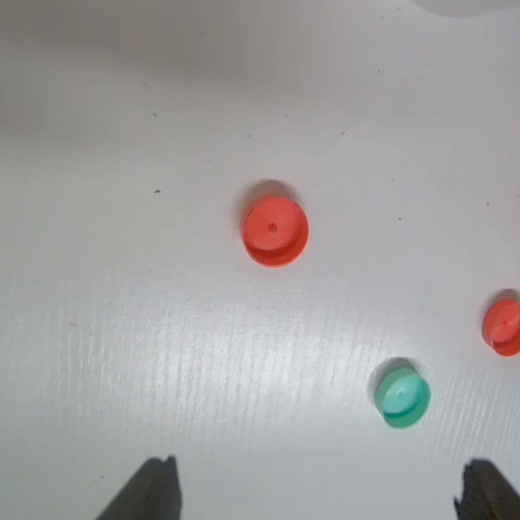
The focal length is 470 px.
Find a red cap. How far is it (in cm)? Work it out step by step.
Location: (273, 222)
Endpoints: (275, 196), (275, 266)
Apparent span = 266 - 196 = 70 px
Actual span ≈ 2.6 cm
Distance = focal length · actual span / apparent span = 470 · 2.6 / 70 = 17.5 cm
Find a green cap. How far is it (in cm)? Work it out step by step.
Location: (404, 392)
Endpoints: (380, 410), (427, 383)
Apparent span = √((427 - 380)² + (410 - 383)²) = 54 px
Actual span ≈ 2.6 cm
Distance = focal length · actual span / apparent span = 470 · 2.6 / 54 = 22.6 cm
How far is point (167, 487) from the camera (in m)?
0.088
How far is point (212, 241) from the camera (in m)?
0.183
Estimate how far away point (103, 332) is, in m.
0.177
